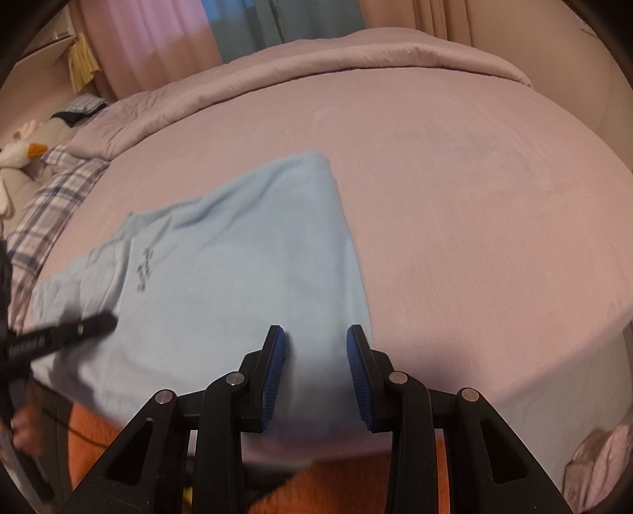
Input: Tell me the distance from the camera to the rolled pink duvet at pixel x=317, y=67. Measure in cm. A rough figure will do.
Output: 46 cm
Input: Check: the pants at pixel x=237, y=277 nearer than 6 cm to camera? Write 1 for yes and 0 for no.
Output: 0
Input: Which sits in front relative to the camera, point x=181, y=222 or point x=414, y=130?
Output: point x=181, y=222
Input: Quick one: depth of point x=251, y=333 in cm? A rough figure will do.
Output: 12 cm
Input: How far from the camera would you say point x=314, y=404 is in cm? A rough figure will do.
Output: 10 cm
